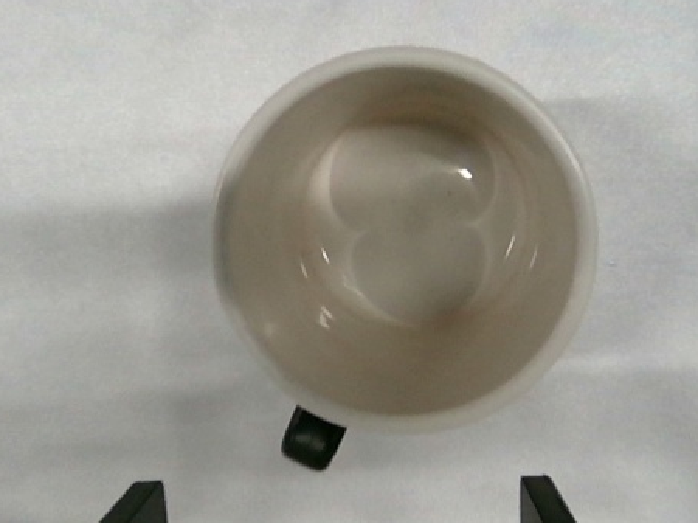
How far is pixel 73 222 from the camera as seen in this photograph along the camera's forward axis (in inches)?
9.69

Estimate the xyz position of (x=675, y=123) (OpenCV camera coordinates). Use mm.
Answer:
(115, -49, 204)

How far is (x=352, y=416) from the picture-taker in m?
0.201

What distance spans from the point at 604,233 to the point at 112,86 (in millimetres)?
193

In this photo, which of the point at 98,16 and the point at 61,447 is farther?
the point at 61,447

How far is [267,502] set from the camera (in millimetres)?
246

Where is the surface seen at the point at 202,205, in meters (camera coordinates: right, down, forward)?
(-0.056, -0.022, 0.237)

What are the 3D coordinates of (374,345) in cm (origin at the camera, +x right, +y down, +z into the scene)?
(1.0, 3.1, 22.2)

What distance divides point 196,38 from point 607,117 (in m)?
0.153

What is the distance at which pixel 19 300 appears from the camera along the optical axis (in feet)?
0.835

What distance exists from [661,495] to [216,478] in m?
0.175

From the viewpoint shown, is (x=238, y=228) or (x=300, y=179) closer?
(x=238, y=228)

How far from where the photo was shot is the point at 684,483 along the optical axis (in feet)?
0.707

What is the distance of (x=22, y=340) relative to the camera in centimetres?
25.6

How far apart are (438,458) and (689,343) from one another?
0.104 meters

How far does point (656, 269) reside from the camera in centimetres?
21.1

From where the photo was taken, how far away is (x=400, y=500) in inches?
9.30

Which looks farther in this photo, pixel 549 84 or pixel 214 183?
pixel 214 183

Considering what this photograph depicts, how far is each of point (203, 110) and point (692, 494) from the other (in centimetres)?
23.4

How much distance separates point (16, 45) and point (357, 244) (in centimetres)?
15.3

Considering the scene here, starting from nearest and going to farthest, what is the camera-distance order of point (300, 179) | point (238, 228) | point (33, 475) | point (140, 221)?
point (238, 228)
point (300, 179)
point (140, 221)
point (33, 475)

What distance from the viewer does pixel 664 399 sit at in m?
0.215

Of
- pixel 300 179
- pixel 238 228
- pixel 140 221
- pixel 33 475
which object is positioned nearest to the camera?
pixel 238 228
